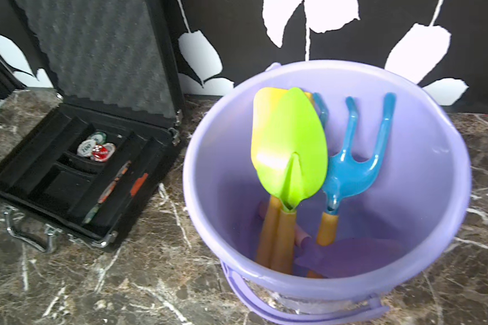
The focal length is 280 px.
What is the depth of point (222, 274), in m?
0.367
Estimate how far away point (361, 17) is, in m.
0.407
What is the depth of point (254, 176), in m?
0.322
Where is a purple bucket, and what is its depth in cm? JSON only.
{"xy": [411, 195], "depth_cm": 25.8}
